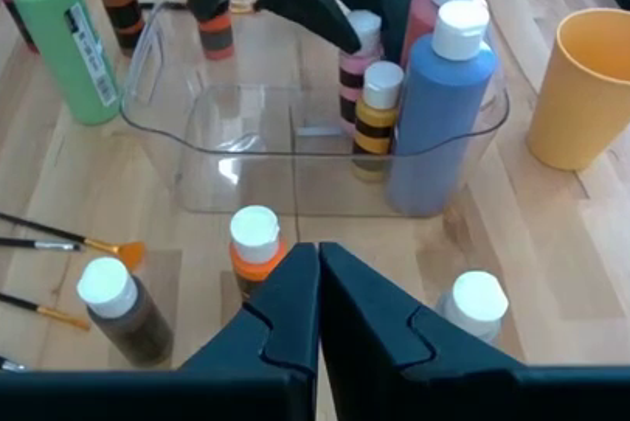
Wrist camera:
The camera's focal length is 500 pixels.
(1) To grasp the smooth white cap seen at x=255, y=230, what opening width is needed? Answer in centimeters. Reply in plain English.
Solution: The width across the smooth white cap seen at x=255, y=230 works out to 2.6 cm.
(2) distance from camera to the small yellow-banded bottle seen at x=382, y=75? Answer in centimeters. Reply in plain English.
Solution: Along the camera's viewing axis, the small yellow-banded bottle seen at x=382, y=75 is 34.0 cm out.
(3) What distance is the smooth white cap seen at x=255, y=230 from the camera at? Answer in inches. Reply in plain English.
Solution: Measured from the camera, the smooth white cap seen at x=255, y=230 is 10.9 in away.
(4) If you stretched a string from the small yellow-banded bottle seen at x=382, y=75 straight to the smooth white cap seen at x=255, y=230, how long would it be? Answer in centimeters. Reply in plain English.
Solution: Between the small yellow-banded bottle seen at x=382, y=75 and the smooth white cap seen at x=255, y=230, the distance is 14.4 cm.
